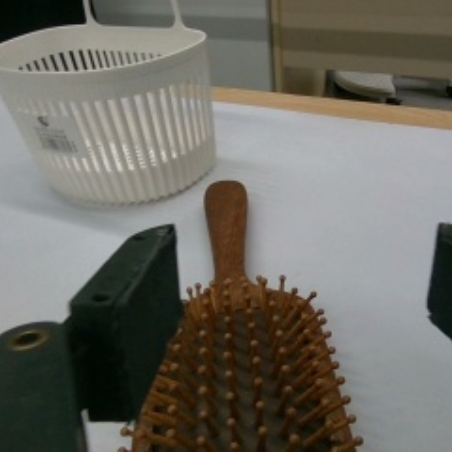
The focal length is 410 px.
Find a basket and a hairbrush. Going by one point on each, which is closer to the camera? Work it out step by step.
Basket: pixel (102, 87), depth ≈ 24.2 cm
Hairbrush: pixel (245, 396), depth ≈ 13.5 cm
Compare the depths: 13.5 < 24.2
Answer: hairbrush
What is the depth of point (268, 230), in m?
0.271
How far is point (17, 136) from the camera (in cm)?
41.5
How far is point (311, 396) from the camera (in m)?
0.134
